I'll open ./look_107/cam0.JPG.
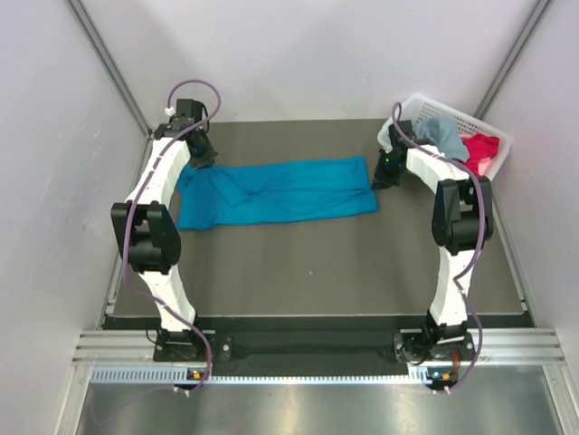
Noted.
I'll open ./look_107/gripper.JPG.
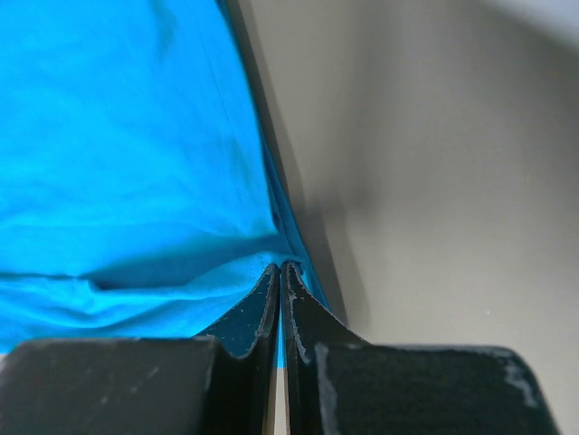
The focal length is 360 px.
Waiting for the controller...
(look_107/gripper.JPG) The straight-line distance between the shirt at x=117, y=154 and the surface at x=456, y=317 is 19.0 centimetres.
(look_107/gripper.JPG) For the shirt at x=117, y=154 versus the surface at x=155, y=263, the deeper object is the surface at x=155, y=263.
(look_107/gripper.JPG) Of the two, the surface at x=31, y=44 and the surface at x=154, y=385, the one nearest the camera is the surface at x=154, y=385.
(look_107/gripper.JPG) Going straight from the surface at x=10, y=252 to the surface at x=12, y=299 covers 4.0 centimetres.
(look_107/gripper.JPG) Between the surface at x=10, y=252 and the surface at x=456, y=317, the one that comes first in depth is the surface at x=456, y=317.
